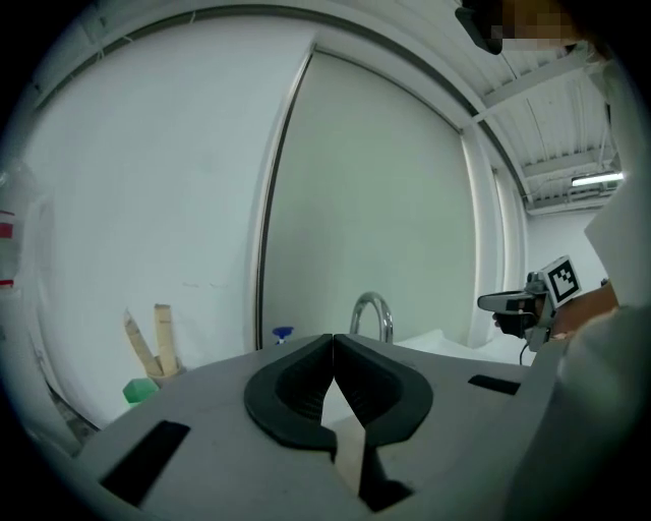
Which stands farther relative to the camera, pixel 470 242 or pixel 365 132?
pixel 470 242

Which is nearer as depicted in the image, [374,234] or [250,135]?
[250,135]

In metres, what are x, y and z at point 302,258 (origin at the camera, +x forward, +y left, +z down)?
(0.516, 0.093, -0.002)

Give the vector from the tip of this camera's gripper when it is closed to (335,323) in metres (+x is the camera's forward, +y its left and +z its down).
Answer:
(0.437, -0.011, 0.183)

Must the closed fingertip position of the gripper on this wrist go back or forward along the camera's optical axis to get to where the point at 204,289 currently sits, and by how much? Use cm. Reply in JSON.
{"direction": "forward", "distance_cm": 18.1}

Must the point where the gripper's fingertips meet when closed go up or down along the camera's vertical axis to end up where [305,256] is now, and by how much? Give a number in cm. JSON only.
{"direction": "up", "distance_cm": 6.2}

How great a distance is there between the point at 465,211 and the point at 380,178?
850 millimetres

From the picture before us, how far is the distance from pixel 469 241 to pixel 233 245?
1413mm

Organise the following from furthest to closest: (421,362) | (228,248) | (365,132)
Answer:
(365,132) > (228,248) > (421,362)

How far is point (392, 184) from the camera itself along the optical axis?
664mm

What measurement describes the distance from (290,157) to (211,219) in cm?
38.1

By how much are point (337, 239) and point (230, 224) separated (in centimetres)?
35.4

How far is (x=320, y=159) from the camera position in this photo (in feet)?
1.796

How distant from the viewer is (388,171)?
2.167ft

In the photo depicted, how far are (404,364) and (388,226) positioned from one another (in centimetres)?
65.1

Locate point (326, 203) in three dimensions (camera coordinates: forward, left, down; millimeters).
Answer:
(549, 15, -209)

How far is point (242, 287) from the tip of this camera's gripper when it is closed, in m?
0.296

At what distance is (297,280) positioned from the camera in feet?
1.666

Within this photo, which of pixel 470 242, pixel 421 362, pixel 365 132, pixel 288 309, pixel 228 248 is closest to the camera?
pixel 421 362

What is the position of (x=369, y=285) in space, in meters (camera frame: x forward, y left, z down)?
(0.601, -0.158, 0.104)

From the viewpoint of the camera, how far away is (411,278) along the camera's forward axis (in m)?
0.683

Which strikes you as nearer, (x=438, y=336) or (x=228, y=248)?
(x=228, y=248)

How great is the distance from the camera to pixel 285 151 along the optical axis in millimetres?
501

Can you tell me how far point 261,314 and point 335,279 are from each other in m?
0.280

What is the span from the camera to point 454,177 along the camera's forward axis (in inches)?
35.57

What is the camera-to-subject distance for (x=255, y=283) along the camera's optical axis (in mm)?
463

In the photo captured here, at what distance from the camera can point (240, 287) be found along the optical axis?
319 millimetres
